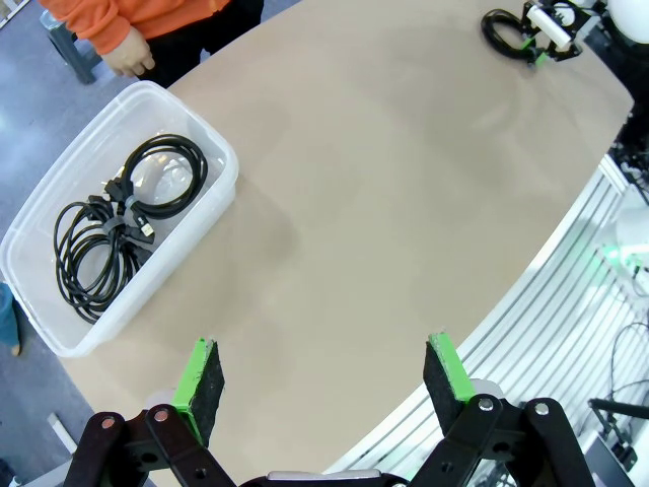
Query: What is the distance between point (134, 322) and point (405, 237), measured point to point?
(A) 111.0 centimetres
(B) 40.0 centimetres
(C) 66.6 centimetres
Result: (B)
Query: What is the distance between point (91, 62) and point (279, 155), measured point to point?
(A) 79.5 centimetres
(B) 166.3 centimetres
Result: (B)
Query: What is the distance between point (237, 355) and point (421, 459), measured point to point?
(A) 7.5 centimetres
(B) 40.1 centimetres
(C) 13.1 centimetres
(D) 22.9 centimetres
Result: (B)
